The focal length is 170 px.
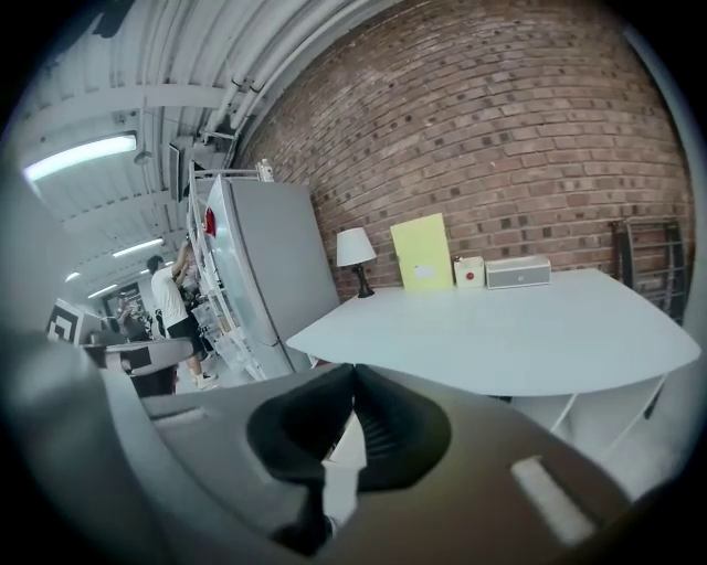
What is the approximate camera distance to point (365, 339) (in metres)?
0.504

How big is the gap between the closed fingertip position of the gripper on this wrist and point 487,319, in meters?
0.475

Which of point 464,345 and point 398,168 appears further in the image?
point 398,168

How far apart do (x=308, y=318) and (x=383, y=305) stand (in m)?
0.442

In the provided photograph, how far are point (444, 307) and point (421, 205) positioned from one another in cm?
47.6

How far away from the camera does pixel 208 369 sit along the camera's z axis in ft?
5.644

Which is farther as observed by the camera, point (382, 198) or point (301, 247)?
point (301, 247)

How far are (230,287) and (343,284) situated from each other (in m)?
0.713

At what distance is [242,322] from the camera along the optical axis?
2.969ft

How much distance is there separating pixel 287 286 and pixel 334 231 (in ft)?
1.547

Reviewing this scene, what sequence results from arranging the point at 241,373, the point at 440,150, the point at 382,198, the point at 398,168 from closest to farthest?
the point at 440,150 → the point at 398,168 → the point at 382,198 → the point at 241,373

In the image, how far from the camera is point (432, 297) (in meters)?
0.645

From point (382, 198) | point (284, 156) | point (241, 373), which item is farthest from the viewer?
point (241, 373)

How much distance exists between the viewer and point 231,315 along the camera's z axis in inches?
40.39

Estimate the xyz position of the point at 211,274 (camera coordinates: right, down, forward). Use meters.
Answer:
(-0.973, -0.055, 0.929)

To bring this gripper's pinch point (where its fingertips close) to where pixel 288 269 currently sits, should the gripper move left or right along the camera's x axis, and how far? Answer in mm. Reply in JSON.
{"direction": "left", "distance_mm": 341}

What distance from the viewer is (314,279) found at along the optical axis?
97.4cm

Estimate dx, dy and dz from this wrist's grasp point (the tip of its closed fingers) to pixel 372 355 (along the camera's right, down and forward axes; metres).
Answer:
(0.053, 0.139, 0.307)

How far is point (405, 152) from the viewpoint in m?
0.654

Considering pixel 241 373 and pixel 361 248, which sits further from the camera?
pixel 241 373

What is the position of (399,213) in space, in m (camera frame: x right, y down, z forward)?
(0.219, -0.342, 0.780)

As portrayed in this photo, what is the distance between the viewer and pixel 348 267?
42.71 inches

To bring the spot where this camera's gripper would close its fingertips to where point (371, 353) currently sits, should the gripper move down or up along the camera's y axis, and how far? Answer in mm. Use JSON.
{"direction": "down", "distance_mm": 138}

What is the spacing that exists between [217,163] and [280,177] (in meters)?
1.192

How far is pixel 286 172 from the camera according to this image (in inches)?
44.80

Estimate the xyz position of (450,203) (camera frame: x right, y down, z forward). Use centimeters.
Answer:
(41.5, -34.5, 63.4)

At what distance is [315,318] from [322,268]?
30.9 centimetres
